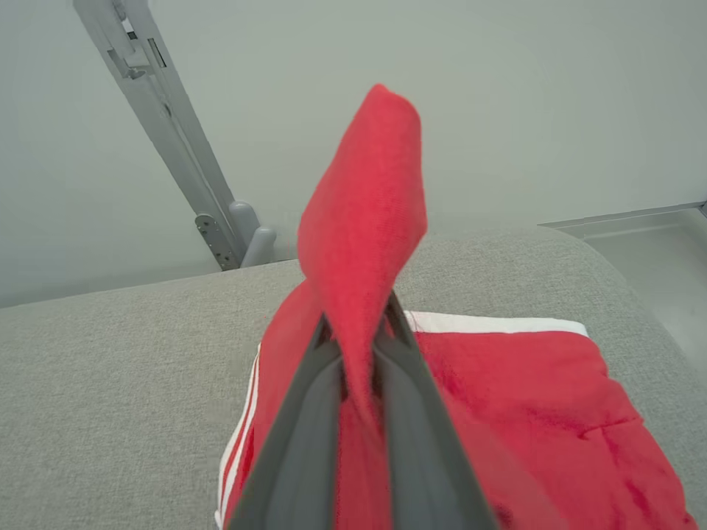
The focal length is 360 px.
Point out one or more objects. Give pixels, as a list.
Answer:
- garment [540,398]

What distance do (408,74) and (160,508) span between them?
56.0 centimetres

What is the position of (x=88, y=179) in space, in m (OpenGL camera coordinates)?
(-0.419, 0.135, -0.559)

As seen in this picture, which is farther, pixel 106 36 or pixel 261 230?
pixel 261 230

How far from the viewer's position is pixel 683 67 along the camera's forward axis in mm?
561

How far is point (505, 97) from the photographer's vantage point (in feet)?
1.85

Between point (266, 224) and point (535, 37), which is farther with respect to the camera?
point (266, 224)

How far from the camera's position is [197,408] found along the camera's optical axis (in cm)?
27.0

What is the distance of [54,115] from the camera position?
0.48m

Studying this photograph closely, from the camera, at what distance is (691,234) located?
0.75m

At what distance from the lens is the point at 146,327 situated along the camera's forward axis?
33.1cm

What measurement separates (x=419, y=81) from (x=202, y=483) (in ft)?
1.78

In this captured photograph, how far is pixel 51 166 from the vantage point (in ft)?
1.75

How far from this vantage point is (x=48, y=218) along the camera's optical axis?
1.950 feet

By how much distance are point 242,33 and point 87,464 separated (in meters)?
0.49

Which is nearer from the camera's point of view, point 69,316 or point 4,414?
point 4,414

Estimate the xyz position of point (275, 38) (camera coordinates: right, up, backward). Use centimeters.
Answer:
(-10.1, 29.5, -46.6)

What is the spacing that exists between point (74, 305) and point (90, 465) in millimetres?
186
